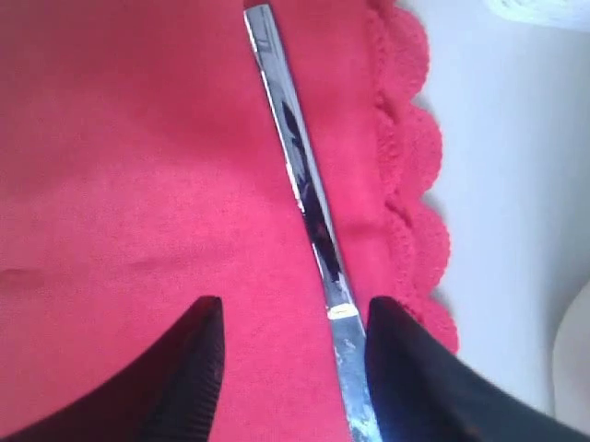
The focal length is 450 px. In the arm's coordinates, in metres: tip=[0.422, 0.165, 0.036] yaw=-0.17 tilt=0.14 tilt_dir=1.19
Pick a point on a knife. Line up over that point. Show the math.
Knife: at (308, 199)
Spot straight below the gripper: (291, 265)
Error right in the image ≈ 0.006 m
Error up in the image ≈ 0.024 m
Image right, in the arm's axes = (cos(yaw), sin(yaw)) = (cos(-0.17), sin(-0.17)) = (0.986, -0.169)
Image up, in the arm's axes = (-sin(yaw), cos(yaw)) = (0.169, 0.986)
Move = error right × image right + error up × image up = 0.006 × (0.986, -0.169) + 0.024 × (0.169, 0.986) = (0.010, 0.023) m
Goal = tip + move = (0.422, 0.165) + (0.010, 0.023) = (0.432, 0.188) m
Length of the move = √(0.010² + 0.023²) = 0.025 m
Lined up before the move (within 0.02 m)? 0.025 ≥ 0.02, so no
